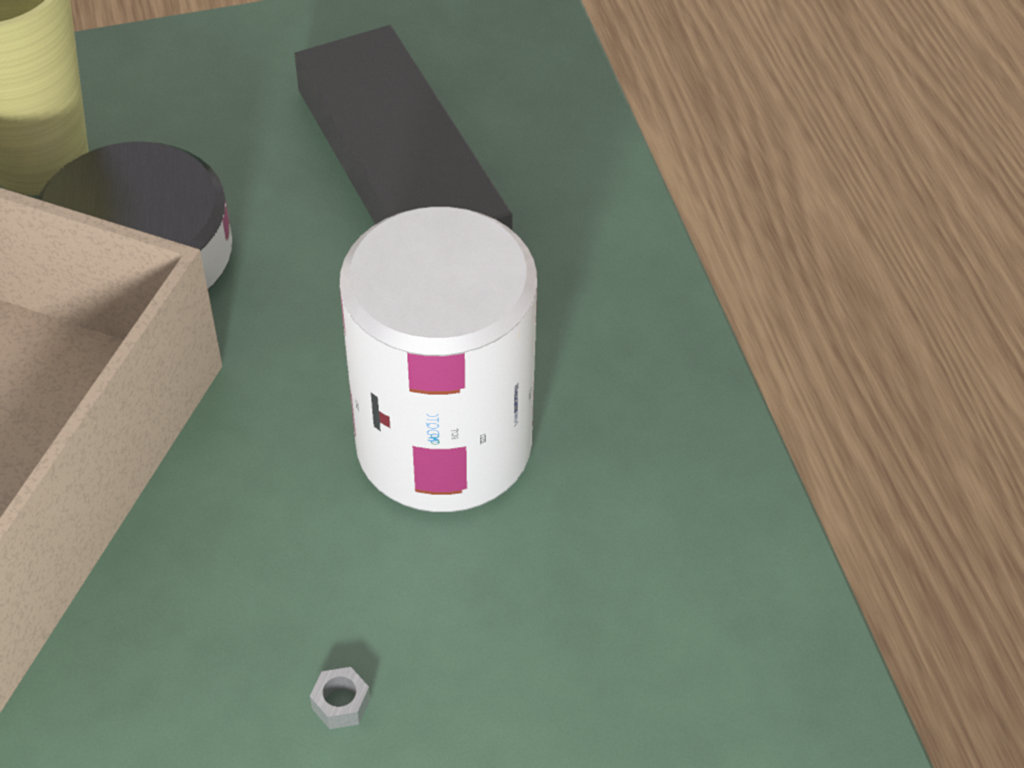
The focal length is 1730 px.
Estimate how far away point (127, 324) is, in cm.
75.1
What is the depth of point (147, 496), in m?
0.714
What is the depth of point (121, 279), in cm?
72.7
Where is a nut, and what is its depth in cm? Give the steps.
Location: (333, 684)
Edge pixels: (311, 702), (369, 693)
Size in pixels = √((369 − 311)² + (702 − 693)²) = 59 px
Physical size ≈ 2.2 cm
Depth = focal length × physical size / size in pixels = 1730 × 2.2 / 59 = 64.5 cm
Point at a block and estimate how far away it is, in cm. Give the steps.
Location: (392, 129)
Edge pixels: (348, 176), (446, 113)
Size in pixels = √((446 − 348)² + (176 − 113)²) = 117 px
Physical size ≈ 5.5 cm
Depth = focal length × physical size / size in pixels = 1730 × 5.5 / 117 = 81.3 cm
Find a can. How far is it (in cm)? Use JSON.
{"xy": [440, 356], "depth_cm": 62.7}
